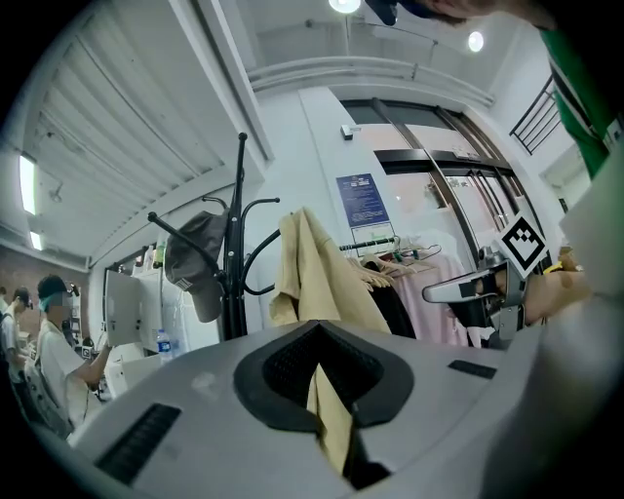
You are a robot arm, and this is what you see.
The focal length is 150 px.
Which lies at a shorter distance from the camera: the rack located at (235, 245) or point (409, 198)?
The rack located at (235, 245), it seems.

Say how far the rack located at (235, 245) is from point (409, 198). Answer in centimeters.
About 176.6 cm, straight-line.

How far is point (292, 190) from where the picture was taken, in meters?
Looks like 1.157 m.

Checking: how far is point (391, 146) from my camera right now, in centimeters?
163.1 cm or so.

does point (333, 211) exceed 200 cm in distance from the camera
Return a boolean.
false

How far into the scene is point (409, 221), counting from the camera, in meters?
Depth: 1.316 m.

